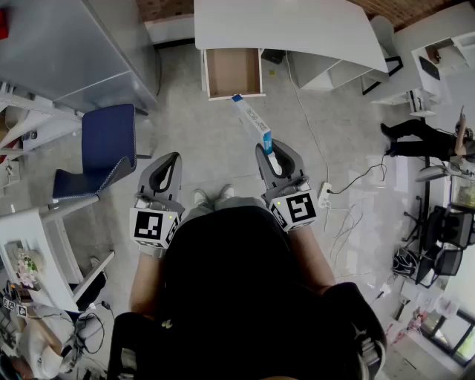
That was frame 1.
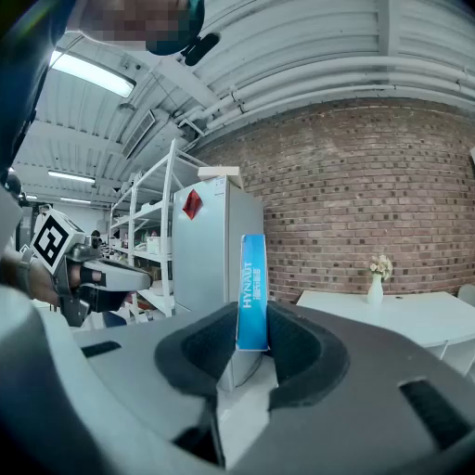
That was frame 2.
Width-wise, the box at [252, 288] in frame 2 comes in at 2.2 centimetres.
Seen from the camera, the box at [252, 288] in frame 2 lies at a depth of 11.0 centimetres.
